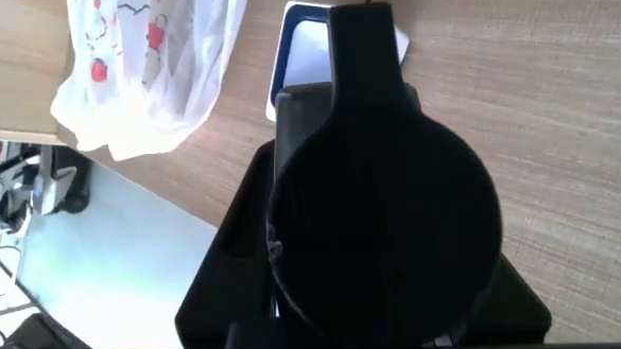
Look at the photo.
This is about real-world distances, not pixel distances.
Point (x=499, y=12) to point (x=40, y=100), how far? No need to be exact.
approx. 76 cm
Where along the depth axis is point (x=529, y=99), counting from the camera? No need to be exact.
approx. 26 cm
is point (x=40, y=100) further away than 30 cm from cam
yes
Is it point (x=499, y=12) or point (x=19, y=252) that's farther from the camera?
point (x=19, y=252)
How far away does point (x=510, y=103) sit from the point where this was shot? No need to be exact.
approx. 27 cm
